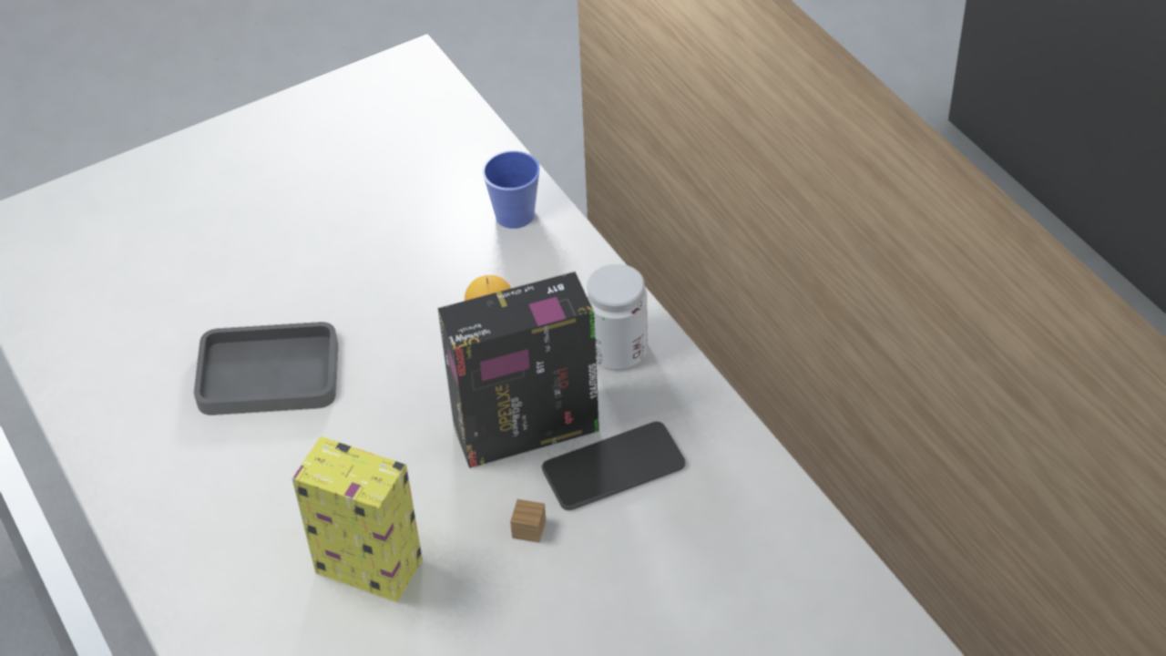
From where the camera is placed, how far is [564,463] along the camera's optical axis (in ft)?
6.74

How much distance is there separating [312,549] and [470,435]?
0.22m

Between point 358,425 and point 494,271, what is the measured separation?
284 mm

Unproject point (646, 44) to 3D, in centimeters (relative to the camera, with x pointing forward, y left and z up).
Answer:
(256.5, -8.9, 39.7)

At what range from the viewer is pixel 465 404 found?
78.07 inches

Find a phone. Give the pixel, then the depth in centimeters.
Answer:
[613,466], 204.9 centimeters

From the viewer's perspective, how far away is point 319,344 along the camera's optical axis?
2.19m

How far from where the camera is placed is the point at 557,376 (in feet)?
6.56

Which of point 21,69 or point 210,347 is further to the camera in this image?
point 21,69

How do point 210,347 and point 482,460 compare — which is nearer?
point 482,460

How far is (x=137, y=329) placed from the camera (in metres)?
2.23

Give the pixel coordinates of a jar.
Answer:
(618, 315)

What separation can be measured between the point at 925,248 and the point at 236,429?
0.82 m

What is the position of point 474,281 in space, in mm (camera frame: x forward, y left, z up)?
(2188, 130, 55)

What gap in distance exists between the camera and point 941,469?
2306mm

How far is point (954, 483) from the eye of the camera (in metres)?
2.29

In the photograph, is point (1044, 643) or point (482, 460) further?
point (1044, 643)

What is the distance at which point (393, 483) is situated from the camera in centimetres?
184.1

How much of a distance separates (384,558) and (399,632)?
0.294ft
